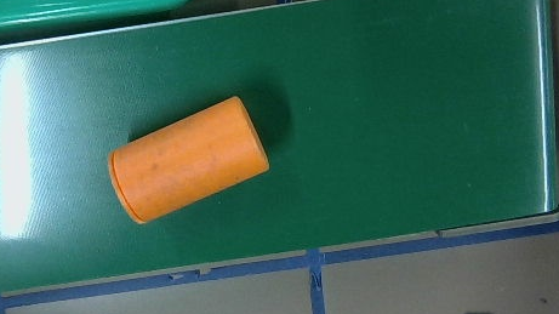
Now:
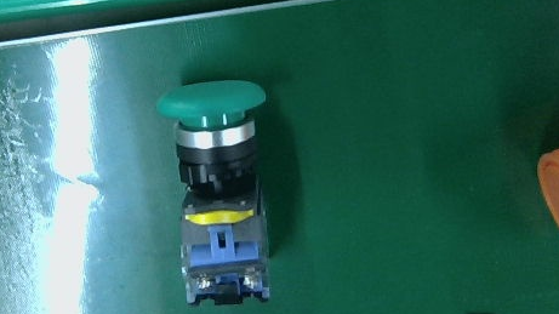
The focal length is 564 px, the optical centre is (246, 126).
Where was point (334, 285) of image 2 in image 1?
[112, 223]
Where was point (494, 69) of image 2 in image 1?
[203, 79]
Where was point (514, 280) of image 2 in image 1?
[229, 216]
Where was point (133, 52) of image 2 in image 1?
out of view
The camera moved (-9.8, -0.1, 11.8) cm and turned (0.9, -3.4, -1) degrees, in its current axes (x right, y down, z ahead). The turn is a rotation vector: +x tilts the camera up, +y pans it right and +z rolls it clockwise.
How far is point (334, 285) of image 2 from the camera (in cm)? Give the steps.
Same point in image 1: (112, 223)
Lens distortion: small
Without the rotation = (112, 223) rotated by (-0.9, 3.4, 1) degrees = (145, 229)
Disparity in x = 145 - 334 = -189 px
Pixels from centre = 145 - 246 = -101 px
Depth = (focal length * move right - pixels from centre * move ahead) / disparity = (564 * (-9.8) - (-101) * 11.8) / (-189) = (-5527.2 - (-1191.8)) / (-189) = -4335.4 / (-189) = 22.9 cm
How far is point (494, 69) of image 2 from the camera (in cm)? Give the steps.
Same point in image 1: (203, 79)
Lens distortion: small
Without the rotation = (203, 79) rotated by (-0.9, 3.4, 1) degrees = (237, 88)
Disparity in x = 237 - 494 = -257 px
Pixels from centre = 237 - 246 = -9 px
Depth = (focal length * move right - pixels from centre * move ahead) / disparity = (564 * (-9.8) - (-9) * 11.8) / (-257) = (-5527.2 - (-106.2)) / (-257) = -5421 / (-257) = 21.1 cm
